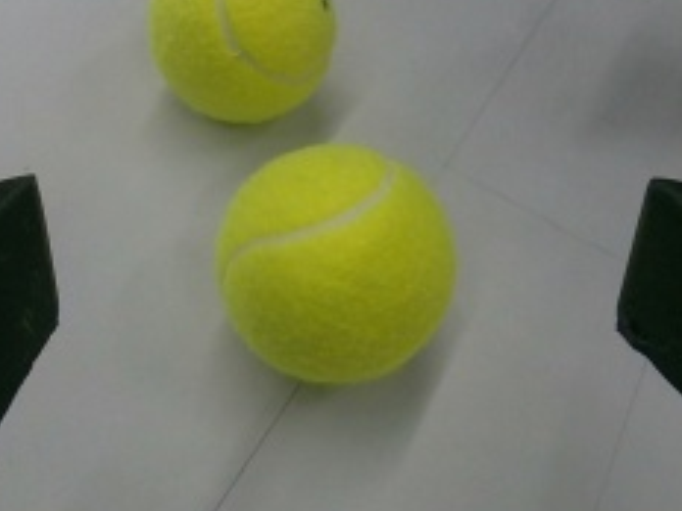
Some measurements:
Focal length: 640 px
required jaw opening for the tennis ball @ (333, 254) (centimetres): 6.1
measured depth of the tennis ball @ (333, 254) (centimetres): 15.1
